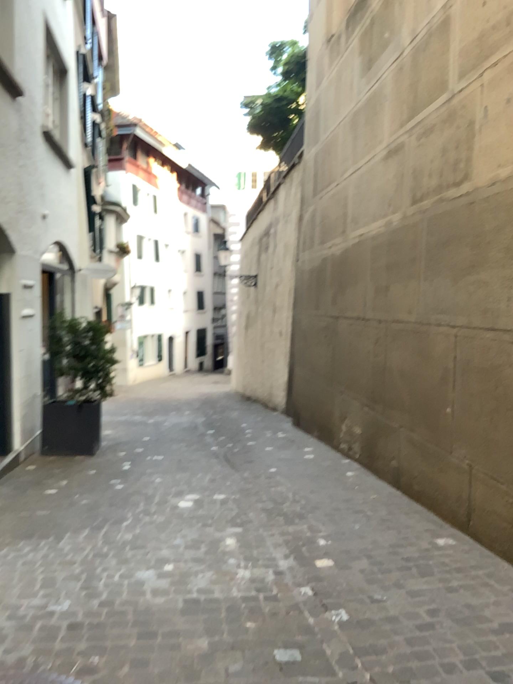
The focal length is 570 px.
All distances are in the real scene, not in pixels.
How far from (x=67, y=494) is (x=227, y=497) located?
128cm

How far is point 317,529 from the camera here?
12.8 ft

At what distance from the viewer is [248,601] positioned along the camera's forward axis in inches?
112

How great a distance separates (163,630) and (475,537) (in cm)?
214

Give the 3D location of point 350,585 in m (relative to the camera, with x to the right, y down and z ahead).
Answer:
(0.50, 1.33, 3.04)

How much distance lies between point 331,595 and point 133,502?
79.1 inches

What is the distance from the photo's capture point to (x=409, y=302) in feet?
16.0

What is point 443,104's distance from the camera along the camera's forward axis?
4285 millimetres

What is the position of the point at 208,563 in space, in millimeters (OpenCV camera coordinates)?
(-270, 1317, 3289)

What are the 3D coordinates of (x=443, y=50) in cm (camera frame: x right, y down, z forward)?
(143, -215, 434)

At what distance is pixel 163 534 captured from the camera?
3740 mm

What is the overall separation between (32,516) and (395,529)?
2524mm

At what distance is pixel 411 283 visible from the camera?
4816mm

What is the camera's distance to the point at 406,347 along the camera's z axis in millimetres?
4934

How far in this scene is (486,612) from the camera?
8.86ft

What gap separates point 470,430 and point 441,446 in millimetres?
499

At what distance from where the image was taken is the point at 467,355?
12.5 ft

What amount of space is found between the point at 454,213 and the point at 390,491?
2.36 metres
